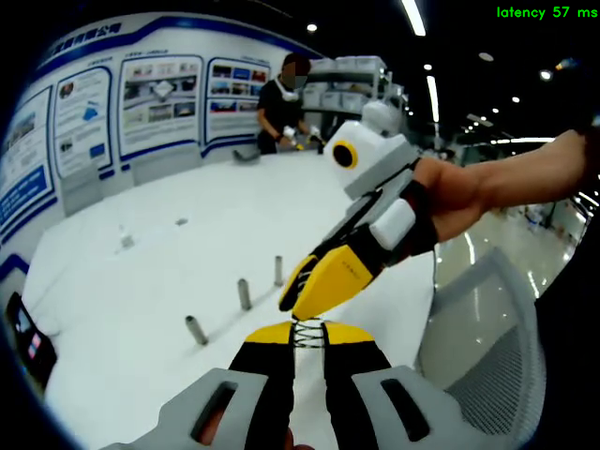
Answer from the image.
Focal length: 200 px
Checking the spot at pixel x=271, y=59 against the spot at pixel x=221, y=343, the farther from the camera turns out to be the spot at pixel x=271, y=59.
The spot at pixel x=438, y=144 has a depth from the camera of 4511 mm.
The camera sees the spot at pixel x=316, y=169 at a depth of 1061 mm.
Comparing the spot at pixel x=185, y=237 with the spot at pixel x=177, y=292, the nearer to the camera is the spot at pixel x=177, y=292.
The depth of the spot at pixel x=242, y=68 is 1775 mm.
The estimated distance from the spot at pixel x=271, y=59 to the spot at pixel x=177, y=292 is 2988 mm.
